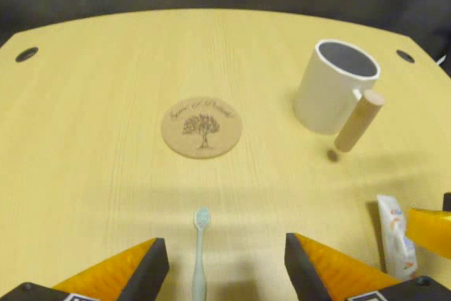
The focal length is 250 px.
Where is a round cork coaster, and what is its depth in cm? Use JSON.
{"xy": [200, 123], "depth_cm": 28.3}
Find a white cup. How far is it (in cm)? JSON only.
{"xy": [337, 103], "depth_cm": 25.0}
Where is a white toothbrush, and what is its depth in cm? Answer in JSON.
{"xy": [200, 219], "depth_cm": 21.7}
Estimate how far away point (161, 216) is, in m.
0.215
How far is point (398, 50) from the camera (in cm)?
47.6
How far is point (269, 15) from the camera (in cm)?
49.5
